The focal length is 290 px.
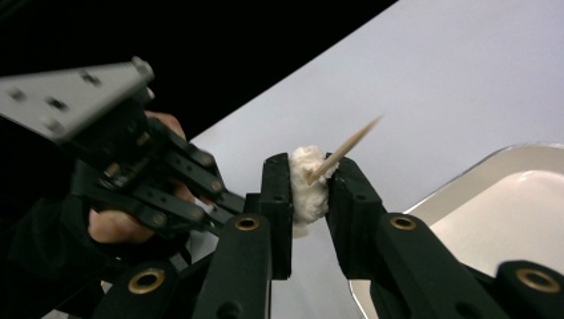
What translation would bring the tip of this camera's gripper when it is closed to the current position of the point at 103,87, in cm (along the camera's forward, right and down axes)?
(2.7, -9.5, -4.1)

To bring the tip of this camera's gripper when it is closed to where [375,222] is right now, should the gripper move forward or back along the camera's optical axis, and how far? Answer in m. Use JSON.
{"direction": "back", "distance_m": 0.037}

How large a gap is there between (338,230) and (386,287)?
0.023 m

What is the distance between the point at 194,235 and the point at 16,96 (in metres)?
0.202

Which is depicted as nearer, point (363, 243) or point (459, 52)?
point (363, 243)

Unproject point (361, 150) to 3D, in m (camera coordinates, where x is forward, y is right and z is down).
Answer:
(0.268, 0.074, -0.008)

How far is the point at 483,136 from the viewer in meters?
0.213

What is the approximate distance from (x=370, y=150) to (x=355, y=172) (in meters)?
0.180

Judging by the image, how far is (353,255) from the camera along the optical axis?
0.080 metres

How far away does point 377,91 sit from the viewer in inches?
12.61

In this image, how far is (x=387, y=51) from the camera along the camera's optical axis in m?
0.370

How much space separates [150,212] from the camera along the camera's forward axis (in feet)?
0.557

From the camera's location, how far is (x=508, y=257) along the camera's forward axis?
15.3 cm

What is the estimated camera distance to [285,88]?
1.443 ft

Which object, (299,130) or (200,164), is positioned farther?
(299,130)

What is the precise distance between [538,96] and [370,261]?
22.9cm

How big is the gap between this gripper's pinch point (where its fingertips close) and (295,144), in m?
0.214

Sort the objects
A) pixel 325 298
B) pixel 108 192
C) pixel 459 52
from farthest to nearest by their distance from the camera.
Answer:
pixel 459 52 → pixel 325 298 → pixel 108 192

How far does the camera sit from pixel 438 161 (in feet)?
0.716

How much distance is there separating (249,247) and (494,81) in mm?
276

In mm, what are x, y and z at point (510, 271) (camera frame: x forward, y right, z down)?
(56, 44, 22)

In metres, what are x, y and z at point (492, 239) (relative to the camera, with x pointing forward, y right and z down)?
(0.162, 0.120, 0.046)

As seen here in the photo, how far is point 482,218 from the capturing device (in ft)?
0.568

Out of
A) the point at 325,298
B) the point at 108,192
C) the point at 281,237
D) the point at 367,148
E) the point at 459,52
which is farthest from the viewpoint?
the point at 459,52

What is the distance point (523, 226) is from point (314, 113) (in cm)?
23.3

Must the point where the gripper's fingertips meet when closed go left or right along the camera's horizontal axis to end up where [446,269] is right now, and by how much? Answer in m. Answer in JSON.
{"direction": "right", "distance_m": 0.022}
